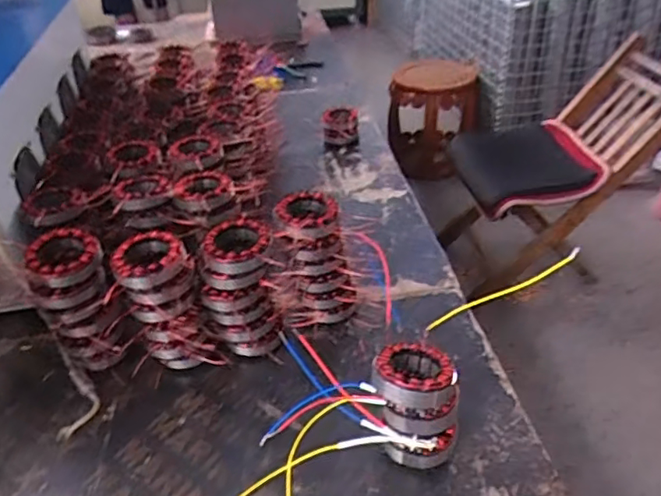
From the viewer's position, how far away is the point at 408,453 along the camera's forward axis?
2.027 feet

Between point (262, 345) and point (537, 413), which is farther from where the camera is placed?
point (537, 413)

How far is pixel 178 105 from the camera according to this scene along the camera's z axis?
109.2cm

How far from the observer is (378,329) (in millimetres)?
815

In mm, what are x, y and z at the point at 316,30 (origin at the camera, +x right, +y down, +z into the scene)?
(-48, -754, 1929)

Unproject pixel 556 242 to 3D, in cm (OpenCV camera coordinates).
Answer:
(60.1, -1.6, 149.0)

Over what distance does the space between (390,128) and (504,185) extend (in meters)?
0.899

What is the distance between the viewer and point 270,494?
617 mm

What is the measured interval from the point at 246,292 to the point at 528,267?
1037mm

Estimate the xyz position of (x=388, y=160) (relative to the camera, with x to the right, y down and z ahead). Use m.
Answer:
(0.125, -0.190, 1.210)

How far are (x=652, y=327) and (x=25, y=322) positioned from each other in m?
1.508

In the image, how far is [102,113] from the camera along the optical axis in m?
1.094

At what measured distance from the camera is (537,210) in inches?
56.56

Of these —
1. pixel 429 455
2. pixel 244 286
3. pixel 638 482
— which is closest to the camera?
pixel 429 455

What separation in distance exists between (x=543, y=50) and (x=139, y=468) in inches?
66.47

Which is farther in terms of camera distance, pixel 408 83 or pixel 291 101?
pixel 408 83

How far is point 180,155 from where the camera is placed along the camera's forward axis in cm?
90.1

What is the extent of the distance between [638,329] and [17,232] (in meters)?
1.499

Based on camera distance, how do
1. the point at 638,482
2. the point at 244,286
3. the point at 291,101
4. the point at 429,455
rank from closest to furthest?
the point at 429,455
the point at 244,286
the point at 638,482
the point at 291,101

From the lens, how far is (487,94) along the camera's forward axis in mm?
2009

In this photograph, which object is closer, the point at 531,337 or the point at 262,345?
the point at 262,345

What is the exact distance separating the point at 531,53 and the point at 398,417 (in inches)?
59.65

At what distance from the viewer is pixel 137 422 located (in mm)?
722
